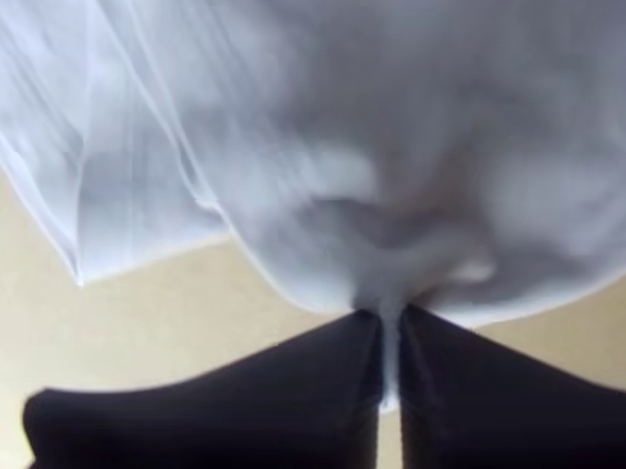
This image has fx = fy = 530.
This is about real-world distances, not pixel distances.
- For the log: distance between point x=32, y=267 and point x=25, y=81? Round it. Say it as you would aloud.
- five centimetres
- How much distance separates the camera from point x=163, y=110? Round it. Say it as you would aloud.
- fourteen centimetres
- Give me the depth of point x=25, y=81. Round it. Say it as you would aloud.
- thirteen centimetres
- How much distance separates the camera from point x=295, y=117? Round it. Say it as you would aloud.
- fourteen centimetres
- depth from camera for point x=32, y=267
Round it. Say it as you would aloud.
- fourteen centimetres
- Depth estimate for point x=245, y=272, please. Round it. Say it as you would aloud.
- fourteen centimetres
